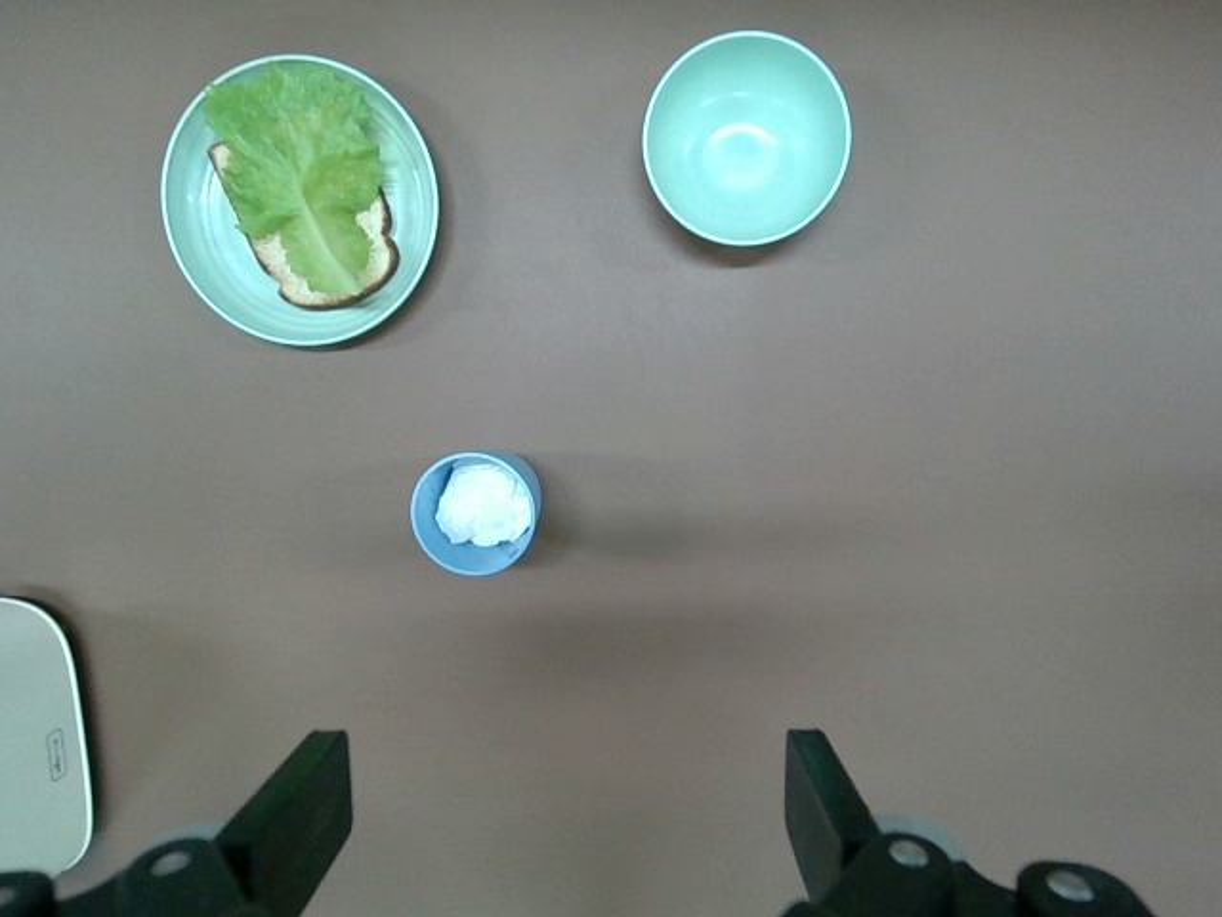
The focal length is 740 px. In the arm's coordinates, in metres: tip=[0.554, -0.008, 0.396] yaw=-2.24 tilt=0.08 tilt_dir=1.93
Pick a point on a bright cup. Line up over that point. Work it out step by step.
Bright cup: pixel (461, 558)
Spot straight below the gripper: (624, 468)
Gap right in the picture: about -0.107 m
Gap up in the picture: about -0.048 m
Picture right, in the arm's axes = (cos(yaw), sin(yaw)) = (cos(-2.24), sin(-2.24)) = (-0.620, -0.784)
Picture up, in the arm's axes = (-sin(yaw), cos(yaw)) = (0.784, -0.620)
Move = gap right * picture right + gap up * picture up = -0.107 * (-0.620, -0.784) + (-0.048) * (0.784, -0.620) = (0.029, 0.114) m
Goal = tip + move = (0.554, -0.008) + (0.029, 0.114) = (0.583, 0.106) m
Length of the move = sqrt(0.029^2 + 0.114^2) = 0.118 m
Already lined up (within 0.02 m)? 0.118 >= 0.02, so no
